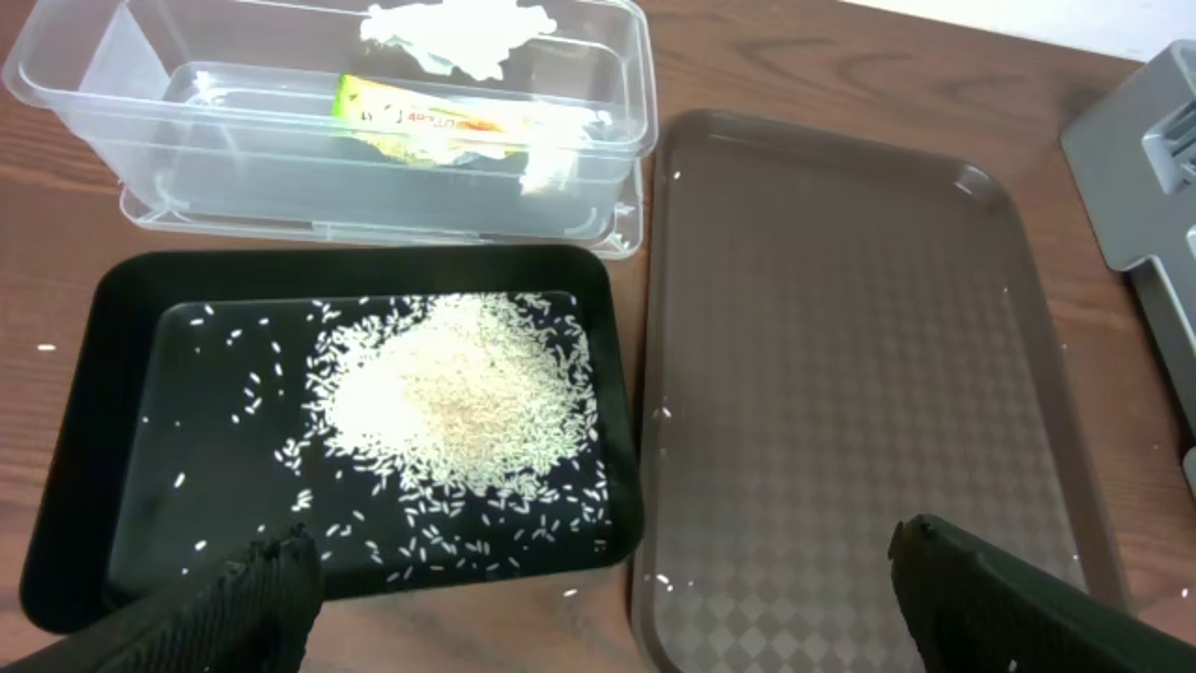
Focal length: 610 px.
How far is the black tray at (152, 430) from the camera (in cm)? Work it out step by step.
Real size ≈ 18.8 cm
Opposite edges: (295, 250), (337, 597)
Size in the image = sqrt((337 - 295)^2 + (597 - 250)^2) = 350 px
Depth = focal length * real size / size in the image = 610 * 18.8 / 350 = 32.8 cm
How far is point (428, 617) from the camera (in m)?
0.304
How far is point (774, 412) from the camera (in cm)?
38.4
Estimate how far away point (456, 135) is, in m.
0.320
